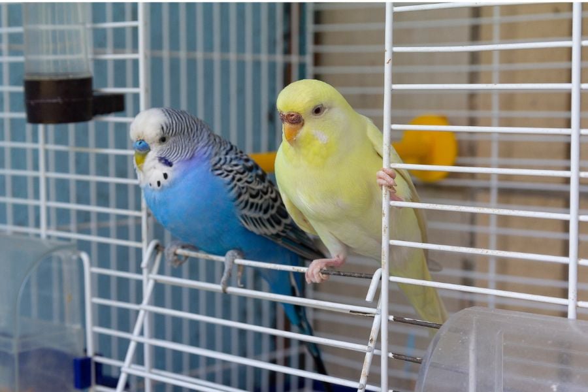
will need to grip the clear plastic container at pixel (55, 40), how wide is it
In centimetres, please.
About 3.4 centimeters
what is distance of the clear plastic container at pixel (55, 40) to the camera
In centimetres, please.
About 50.3 centimeters
